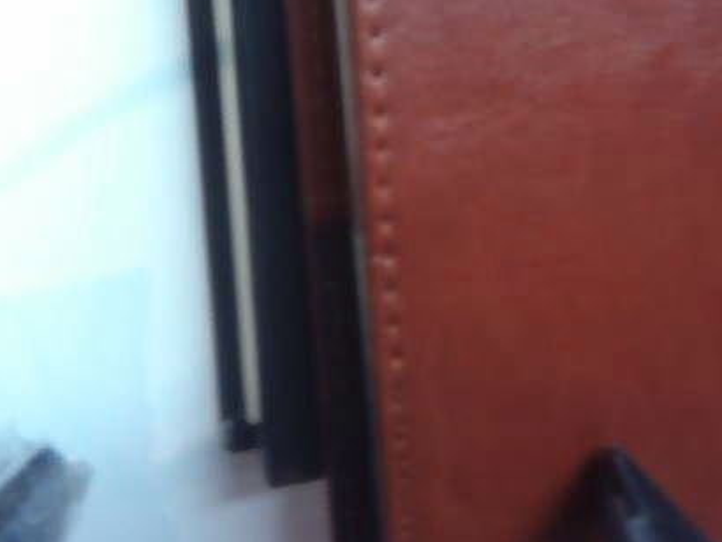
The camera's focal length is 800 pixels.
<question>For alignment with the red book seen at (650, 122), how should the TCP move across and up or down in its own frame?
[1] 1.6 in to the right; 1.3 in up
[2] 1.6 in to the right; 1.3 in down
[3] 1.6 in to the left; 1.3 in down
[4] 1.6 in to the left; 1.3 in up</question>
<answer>[1]</answer>
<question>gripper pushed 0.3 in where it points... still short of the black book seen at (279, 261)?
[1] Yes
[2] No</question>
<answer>[1]</answer>
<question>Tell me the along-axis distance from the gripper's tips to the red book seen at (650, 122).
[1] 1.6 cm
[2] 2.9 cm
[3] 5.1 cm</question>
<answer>[2]</answer>
